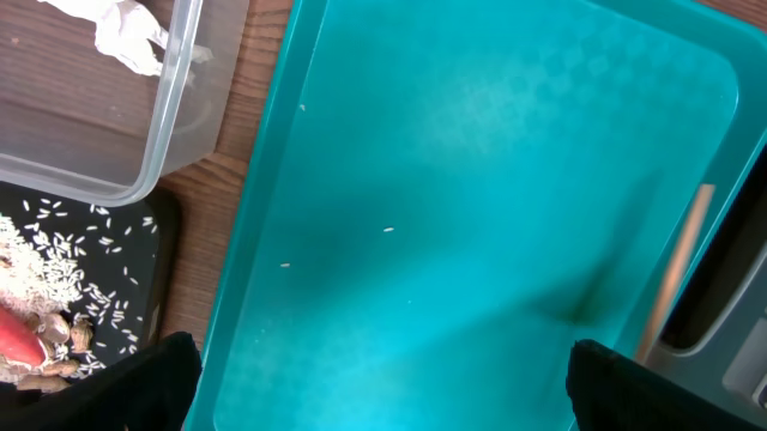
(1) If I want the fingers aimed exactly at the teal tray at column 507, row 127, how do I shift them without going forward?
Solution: 0.080 meters right, then 0.013 meters up
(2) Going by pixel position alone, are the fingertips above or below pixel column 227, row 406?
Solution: above
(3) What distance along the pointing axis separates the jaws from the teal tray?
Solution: 0.181 meters
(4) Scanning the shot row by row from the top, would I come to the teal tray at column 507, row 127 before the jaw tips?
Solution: yes
